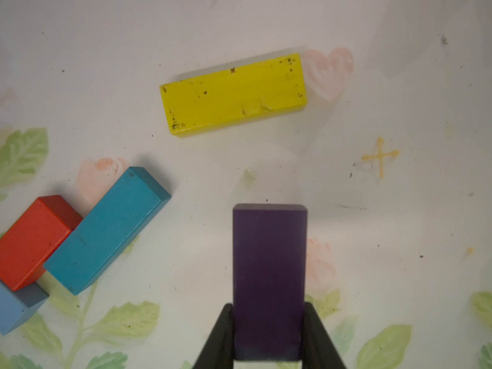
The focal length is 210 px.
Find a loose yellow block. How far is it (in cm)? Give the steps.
Location: (234, 93)
Opposite edges: (165, 112), (304, 79)
Apparent size = √((304 − 165)² + (112 − 79)²) = 143 px
Real size ≈ 8.8 cm
Depth = focal length × real size / apparent size = 210 × 8.8 / 143 = 12.9 cm
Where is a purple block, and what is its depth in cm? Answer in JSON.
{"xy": [270, 278], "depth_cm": 8.2}
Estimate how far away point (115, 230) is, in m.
0.139
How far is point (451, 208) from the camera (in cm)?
15.1
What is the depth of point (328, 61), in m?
0.140
